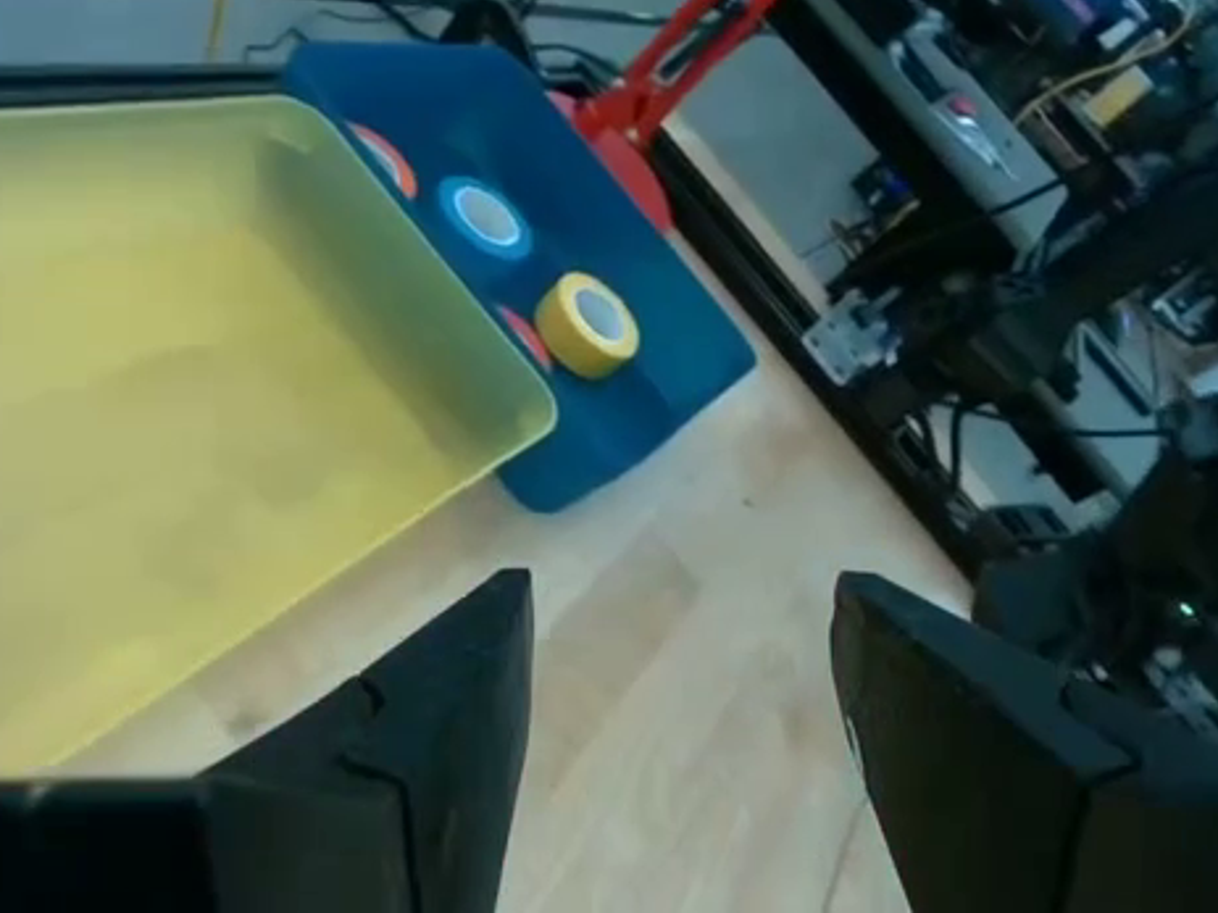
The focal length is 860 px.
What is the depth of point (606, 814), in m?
0.355
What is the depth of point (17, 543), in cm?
26.8
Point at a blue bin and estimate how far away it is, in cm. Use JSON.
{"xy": [448, 98], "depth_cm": 51.8}
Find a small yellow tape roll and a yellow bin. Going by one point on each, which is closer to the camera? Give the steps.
Small yellow tape roll: at (582, 319), depth ≈ 49.1 cm
Yellow bin: at (138, 372), depth ≈ 32.6 cm
Comparison: 32.6 < 49.1
Closer: yellow bin
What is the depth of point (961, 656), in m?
0.079
